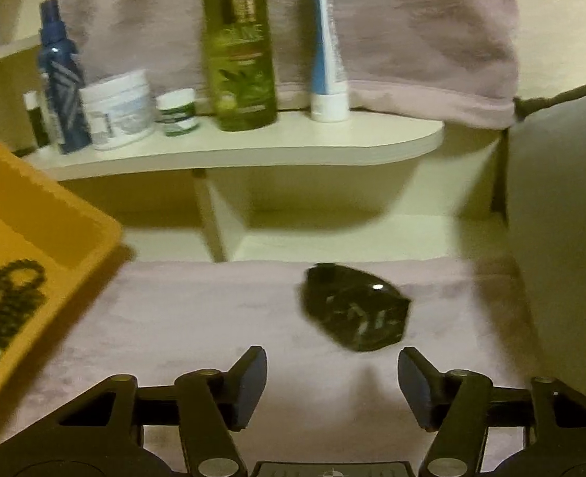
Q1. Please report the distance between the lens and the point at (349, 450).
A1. 165 mm

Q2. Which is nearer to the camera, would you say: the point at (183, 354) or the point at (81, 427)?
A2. the point at (81, 427)

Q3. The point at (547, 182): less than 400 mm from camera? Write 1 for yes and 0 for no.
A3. 1

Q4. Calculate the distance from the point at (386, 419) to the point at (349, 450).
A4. 25 mm

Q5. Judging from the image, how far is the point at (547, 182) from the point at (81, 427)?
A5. 243 mm

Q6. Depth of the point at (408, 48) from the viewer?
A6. 258 mm

